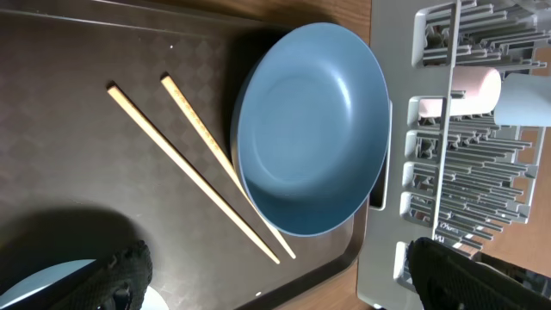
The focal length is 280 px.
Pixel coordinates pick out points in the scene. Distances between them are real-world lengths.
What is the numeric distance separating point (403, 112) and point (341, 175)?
108mm

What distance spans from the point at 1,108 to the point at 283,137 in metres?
0.215

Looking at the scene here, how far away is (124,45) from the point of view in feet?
0.646

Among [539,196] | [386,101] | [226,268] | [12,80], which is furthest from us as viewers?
[539,196]

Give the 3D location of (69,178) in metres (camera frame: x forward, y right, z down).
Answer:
(0.191, -0.144, 0.016)

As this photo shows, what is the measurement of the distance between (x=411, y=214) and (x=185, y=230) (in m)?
0.277

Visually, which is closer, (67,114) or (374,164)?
(67,114)

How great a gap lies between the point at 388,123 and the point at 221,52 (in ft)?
0.659

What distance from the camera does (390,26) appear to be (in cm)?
33.6

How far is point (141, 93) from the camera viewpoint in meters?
0.208

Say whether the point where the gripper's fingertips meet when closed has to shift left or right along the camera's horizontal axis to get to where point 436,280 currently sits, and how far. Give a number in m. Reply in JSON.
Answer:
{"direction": "right", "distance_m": 0.045}

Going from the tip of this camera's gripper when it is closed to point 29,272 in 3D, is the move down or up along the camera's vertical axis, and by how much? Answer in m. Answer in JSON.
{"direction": "down", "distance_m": 0.045}

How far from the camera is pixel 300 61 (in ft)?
0.924

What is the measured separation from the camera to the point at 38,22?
16.9 centimetres

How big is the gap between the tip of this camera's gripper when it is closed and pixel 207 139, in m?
0.168

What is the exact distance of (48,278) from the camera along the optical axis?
183 mm

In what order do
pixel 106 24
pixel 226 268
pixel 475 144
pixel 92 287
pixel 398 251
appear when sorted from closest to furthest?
pixel 92 287 → pixel 106 24 → pixel 226 268 → pixel 398 251 → pixel 475 144

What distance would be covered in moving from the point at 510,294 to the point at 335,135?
281mm

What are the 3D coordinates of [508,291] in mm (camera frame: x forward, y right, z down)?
(62, 51, 30)

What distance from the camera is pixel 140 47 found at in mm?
203

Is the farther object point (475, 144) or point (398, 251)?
point (475, 144)

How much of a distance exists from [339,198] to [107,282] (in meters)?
0.273

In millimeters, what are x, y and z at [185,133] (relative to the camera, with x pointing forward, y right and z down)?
(233, -77, -18)

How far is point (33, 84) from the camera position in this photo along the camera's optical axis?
0.172 metres

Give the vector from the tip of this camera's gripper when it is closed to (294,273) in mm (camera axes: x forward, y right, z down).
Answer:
(245, 21, 111)

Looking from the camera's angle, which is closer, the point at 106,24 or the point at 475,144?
the point at 106,24

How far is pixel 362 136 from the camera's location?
335mm
